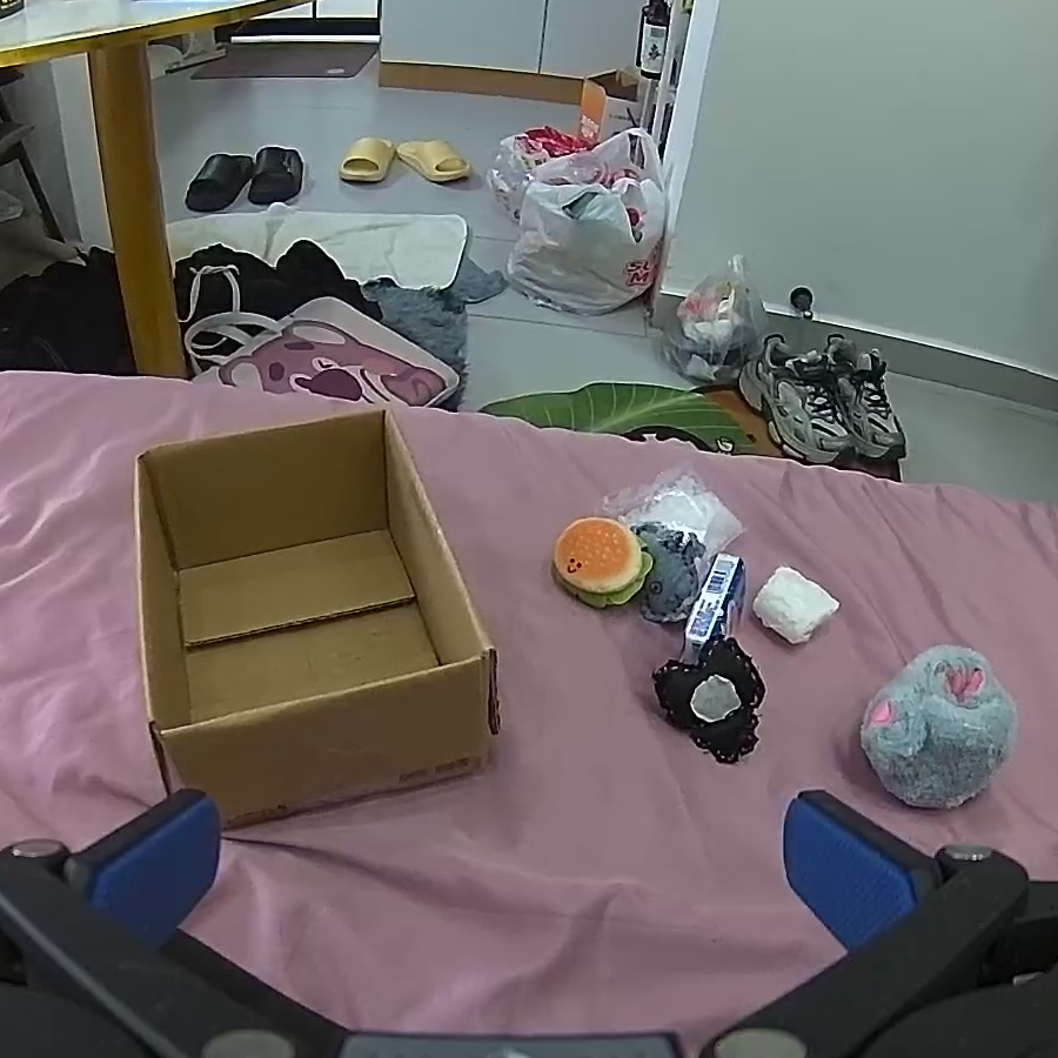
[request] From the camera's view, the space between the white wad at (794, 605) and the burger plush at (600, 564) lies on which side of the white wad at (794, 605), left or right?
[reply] Left
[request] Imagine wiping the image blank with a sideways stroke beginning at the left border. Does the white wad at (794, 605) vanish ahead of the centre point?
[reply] No
